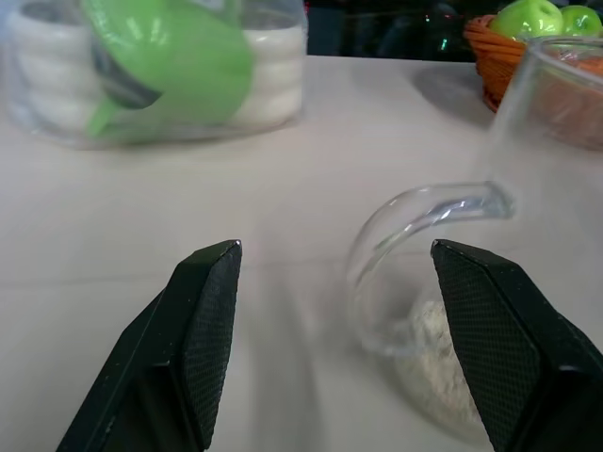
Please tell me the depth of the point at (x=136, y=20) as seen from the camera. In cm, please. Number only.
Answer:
17.9
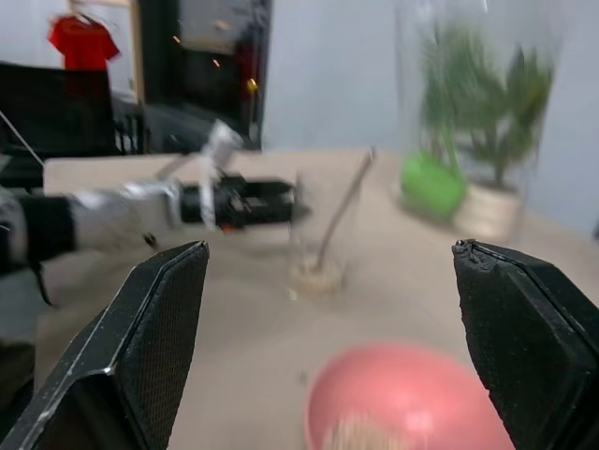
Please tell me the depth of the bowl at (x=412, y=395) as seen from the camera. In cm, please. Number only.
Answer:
25.3
